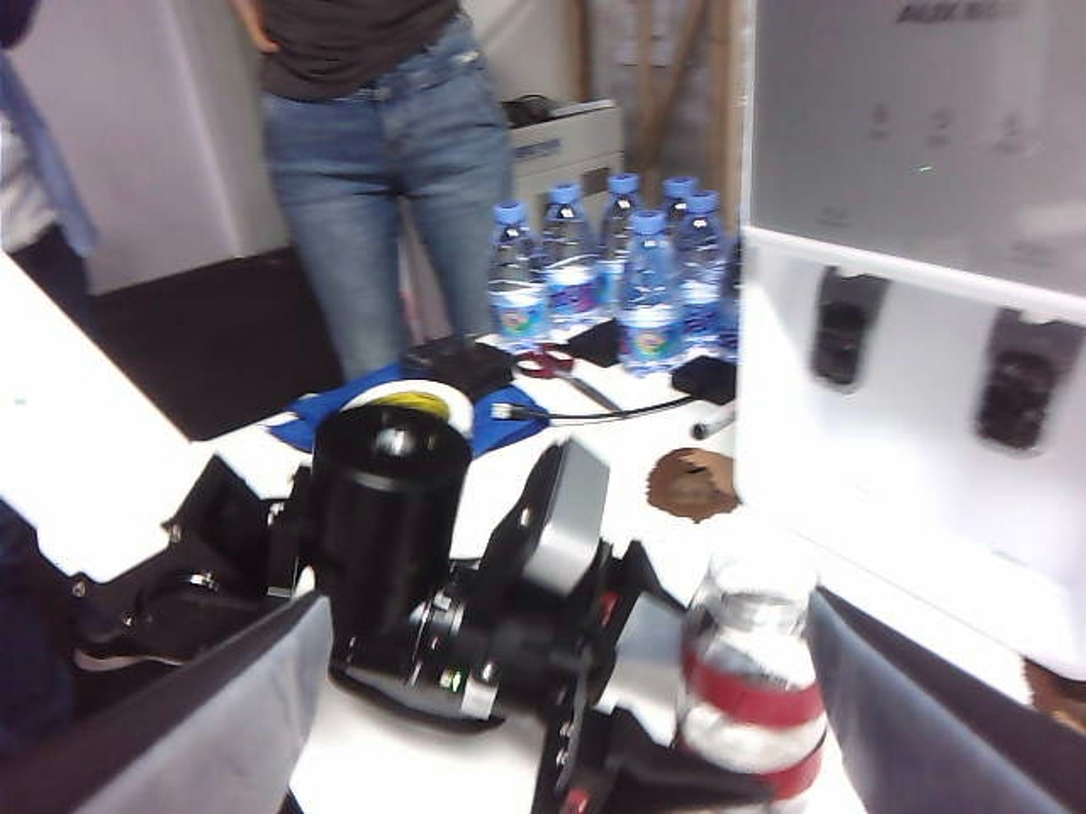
**Question:** distance from camera to the bottle at <650, 306>?
a. 12.6in b. 30.1in c. 19.5in d. 8.2in
**Answer:** b

**Question:** Do you know how wide the bottle at <650, 306> is?
a. 7.1in b. 2.3in c. 4.1in
**Answer:** b

**Question:** Actual length of the bottle at <650, 306>, please.
a. 22.8in b. 3.3in c. 6.3in d. 12.0in
**Answer:** c

**Question:** I need the actual distance from the blue cloth at <492, 433> to the bottle at <650, 306>, not the on-screen one.
a. 8.1in b. 2.2in c. 4.2in d. 15.6in
**Answer:** a

